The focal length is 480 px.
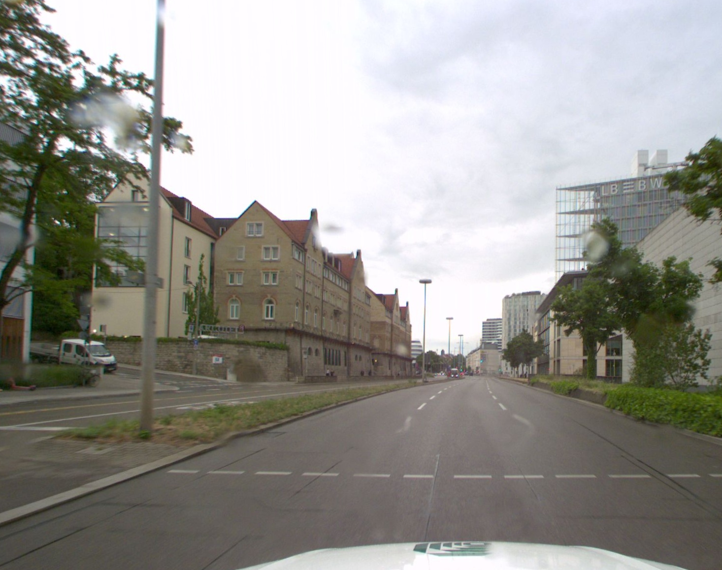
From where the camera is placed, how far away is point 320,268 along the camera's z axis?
68.0m

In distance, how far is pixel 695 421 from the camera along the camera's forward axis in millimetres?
8643

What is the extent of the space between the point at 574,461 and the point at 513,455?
1.12 meters

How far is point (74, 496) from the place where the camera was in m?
5.76

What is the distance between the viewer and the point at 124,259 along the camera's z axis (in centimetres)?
2900

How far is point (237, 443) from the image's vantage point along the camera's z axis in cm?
955

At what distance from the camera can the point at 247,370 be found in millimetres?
47113

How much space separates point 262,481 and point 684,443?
7538 millimetres

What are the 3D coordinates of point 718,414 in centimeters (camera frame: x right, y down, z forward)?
(692, 240, 796)

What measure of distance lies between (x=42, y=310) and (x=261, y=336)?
22.8 meters

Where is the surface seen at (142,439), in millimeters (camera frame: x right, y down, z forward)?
(-3871, 2808, 9180)

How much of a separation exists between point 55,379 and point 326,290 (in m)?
43.6

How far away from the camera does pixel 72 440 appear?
30.0 ft

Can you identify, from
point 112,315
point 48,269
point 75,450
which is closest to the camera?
point 75,450

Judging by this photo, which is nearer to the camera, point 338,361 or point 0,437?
point 0,437

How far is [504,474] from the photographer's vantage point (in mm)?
6005

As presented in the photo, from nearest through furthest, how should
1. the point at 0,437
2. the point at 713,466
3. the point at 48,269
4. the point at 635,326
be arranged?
the point at 713,466 < the point at 0,437 < the point at 635,326 < the point at 48,269

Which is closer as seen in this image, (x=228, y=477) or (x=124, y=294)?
(x=228, y=477)

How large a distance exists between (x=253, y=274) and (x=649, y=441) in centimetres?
5460

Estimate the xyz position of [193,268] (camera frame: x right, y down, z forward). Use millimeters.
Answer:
(-18009, -1376, 58571)

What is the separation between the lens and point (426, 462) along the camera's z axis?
7052 millimetres

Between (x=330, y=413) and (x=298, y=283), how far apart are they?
45.8 metres
